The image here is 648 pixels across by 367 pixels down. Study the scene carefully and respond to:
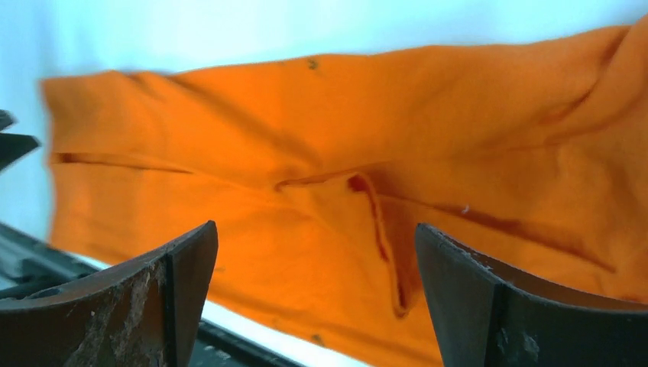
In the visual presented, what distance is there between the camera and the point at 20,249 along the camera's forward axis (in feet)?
1.653

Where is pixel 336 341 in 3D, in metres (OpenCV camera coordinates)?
(0.009, 0.113, 0.238)

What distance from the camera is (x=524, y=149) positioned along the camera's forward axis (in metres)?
0.167

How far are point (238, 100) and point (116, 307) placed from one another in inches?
7.98

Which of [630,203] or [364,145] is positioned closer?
[630,203]

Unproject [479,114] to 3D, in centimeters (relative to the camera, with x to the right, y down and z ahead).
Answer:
(8.2, -3.8, 17.4)

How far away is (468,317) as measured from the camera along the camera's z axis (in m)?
0.095

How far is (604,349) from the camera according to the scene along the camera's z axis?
0.053 m

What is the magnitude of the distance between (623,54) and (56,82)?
20.61 inches

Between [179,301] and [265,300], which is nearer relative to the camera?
[179,301]

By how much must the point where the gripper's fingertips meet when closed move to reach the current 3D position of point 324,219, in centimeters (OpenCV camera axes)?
(0.4, 0.3, 8.1)

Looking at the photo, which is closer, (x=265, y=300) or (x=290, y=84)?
(x=290, y=84)

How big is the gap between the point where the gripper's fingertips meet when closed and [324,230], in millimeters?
84

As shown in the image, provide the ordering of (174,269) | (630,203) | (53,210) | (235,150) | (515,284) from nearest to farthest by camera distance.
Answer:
(515,284)
(174,269)
(630,203)
(235,150)
(53,210)

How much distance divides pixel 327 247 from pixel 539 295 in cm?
16.7

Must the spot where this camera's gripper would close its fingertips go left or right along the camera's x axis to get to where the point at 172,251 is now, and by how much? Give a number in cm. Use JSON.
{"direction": "left", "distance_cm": 4.5}

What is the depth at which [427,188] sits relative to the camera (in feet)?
0.635

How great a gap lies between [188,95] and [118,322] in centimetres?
23.9

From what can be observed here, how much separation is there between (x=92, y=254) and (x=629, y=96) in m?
0.503

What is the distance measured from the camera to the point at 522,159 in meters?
0.168

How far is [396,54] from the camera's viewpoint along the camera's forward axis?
7.54 inches

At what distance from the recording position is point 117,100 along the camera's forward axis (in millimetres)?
335

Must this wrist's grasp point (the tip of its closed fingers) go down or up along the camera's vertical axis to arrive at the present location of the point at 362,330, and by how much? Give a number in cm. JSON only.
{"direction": "down", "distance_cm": 7.9}

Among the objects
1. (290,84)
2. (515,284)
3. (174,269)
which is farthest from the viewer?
(290,84)

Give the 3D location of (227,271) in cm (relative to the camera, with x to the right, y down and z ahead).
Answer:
(-8.4, 7.4, 28.5)

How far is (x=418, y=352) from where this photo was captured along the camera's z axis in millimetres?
209

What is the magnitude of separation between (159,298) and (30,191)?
53.3cm
